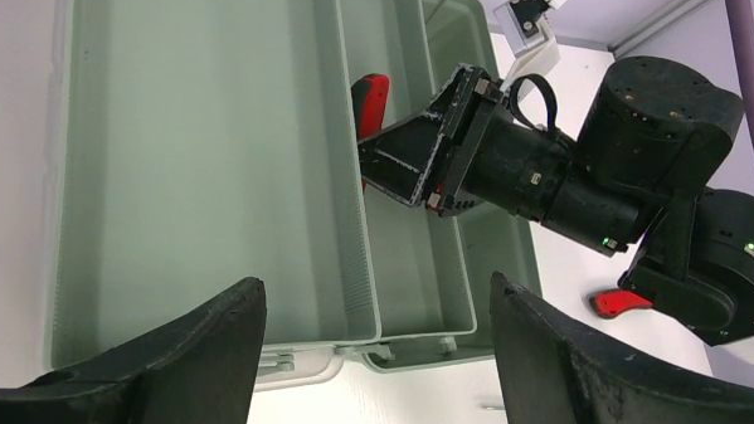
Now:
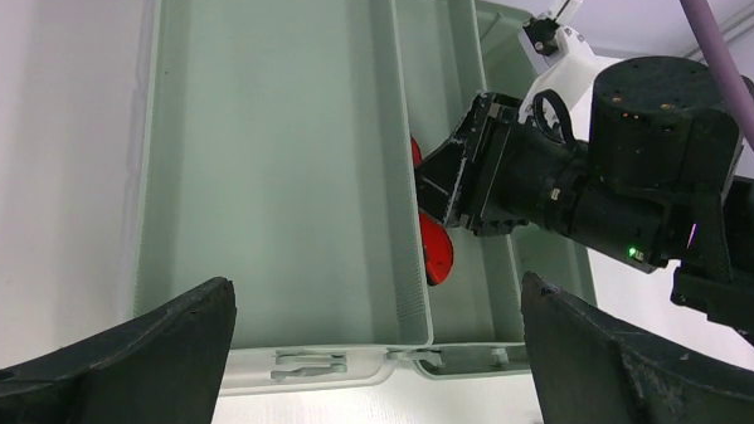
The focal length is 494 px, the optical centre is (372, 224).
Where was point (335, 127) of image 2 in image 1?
[275, 113]
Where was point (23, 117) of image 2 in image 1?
out of view
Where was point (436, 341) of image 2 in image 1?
[384, 334]
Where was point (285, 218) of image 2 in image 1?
[222, 211]
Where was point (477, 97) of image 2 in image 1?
moved
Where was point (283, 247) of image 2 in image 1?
[221, 242]
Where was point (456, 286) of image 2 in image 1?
[402, 271]
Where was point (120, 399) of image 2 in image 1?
on the gripper
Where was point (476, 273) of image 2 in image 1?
[424, 262]
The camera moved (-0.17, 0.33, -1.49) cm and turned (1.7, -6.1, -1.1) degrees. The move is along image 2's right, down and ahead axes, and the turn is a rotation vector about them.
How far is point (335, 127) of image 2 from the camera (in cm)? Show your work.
In image 1: (275, 113)
Lens distortion: small
Corrected for the turn = (275, 113) rotated by (-1.7, 6.1, 1.1) degrees = (331, 129)
Disparity in x = 331 - 335 = -4 px, too small to triangulate
Estimated depth ≈ 36.9 cm
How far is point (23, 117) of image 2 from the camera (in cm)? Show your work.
In image 1: out of view, so can't triangulate
Estimated depth ≈ 47.6 cm
